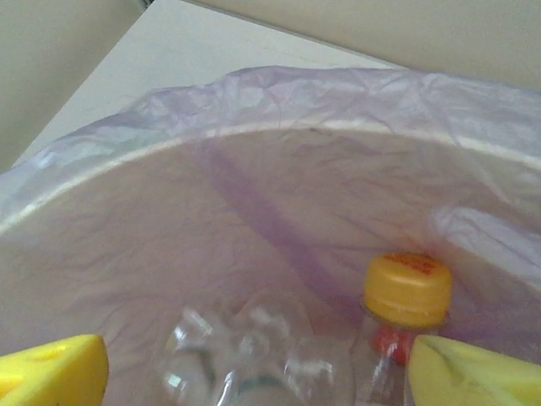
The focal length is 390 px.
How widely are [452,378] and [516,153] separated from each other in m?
0.051

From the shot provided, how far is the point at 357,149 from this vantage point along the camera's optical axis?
107 millimetres

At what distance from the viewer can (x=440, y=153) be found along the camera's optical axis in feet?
0.326

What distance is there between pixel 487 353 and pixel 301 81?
0.254ft

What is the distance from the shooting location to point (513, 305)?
0.420 ft

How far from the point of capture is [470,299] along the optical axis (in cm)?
14.7

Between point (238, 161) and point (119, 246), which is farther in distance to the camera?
point (119, 246)

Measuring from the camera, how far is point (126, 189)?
0.123m

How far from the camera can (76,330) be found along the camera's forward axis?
158 millimetres

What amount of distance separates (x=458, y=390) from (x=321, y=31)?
0.518 meters

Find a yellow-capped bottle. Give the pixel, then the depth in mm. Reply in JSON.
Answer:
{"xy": [406, 288], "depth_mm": 134}

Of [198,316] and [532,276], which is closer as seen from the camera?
[532,276]

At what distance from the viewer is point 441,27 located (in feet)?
1.359

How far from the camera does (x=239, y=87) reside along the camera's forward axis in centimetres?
11.1

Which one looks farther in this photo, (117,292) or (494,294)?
(117,292)

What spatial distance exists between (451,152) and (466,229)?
3.3cm

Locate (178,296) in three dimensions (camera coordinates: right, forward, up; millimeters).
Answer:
(-47, 193, -47)

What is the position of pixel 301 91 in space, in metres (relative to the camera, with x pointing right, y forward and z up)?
(0.008, 0.105, 0.030)
